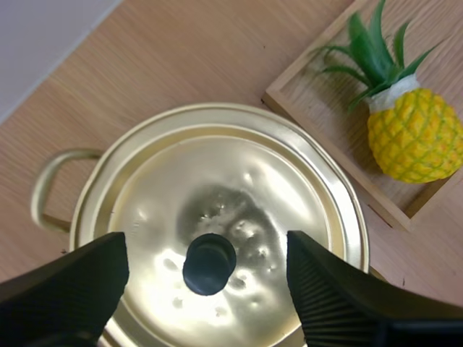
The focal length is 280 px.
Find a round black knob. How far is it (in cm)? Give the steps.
Location: (208, 263)
Opposite edges: (199, 294), (219, 235)
Size in pixels = sqrt((219 - 199)^2 + (294 - 235)^2) = 62 px
Physical size ≈ 3.2 cm
Depth = focal length * physical size / size in pixels = 280 * 3.2 / 62 = 14.5 cm
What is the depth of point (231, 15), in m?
0.245
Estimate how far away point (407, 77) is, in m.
0.189
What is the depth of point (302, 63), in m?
0.220
